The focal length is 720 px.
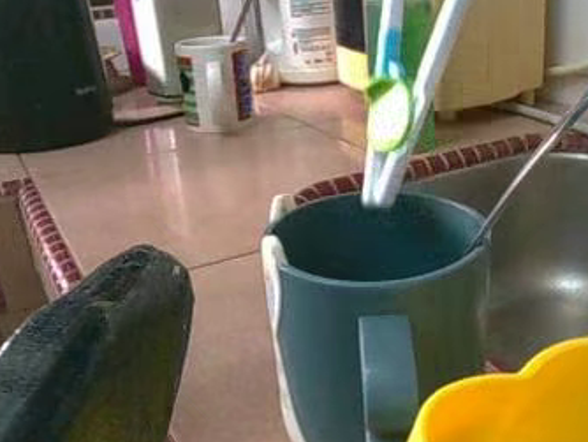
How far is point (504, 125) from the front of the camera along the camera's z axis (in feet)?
2.35

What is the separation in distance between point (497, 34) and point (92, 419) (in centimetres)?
71.3

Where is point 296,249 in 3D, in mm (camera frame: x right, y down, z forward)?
(2, 11, 277)

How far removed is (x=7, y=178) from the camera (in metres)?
0.70

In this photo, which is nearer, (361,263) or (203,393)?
(361,263)

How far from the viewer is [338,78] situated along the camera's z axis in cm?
97.9

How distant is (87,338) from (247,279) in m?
0.38

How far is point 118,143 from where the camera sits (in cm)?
78.2

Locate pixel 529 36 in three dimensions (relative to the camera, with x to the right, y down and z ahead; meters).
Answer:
(0.251, -0.197, 0.735)

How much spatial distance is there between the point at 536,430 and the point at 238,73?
2.127 ft

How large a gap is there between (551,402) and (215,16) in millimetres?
880

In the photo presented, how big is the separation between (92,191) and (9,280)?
133mm

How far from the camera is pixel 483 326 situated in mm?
247

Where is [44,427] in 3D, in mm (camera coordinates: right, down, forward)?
(-21, 17, 62)

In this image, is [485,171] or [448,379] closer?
[448,379]

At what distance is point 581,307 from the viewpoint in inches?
25.77

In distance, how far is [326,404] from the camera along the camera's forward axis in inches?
9.31

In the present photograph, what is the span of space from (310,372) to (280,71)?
79.2cm

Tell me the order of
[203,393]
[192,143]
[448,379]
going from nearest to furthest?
[448,379] → [203,393] → [192,143]

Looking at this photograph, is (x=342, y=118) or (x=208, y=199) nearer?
(x=208, y=199)

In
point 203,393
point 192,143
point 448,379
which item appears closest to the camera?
point 448,379

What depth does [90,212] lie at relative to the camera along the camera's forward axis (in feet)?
1.95

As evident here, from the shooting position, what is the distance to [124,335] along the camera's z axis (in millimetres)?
76
